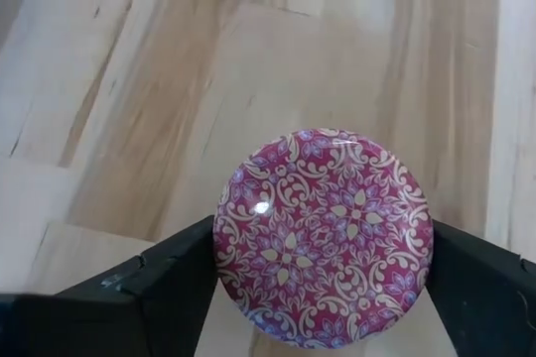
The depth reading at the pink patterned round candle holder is 3.4 in.
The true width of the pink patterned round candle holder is 2.4 in.
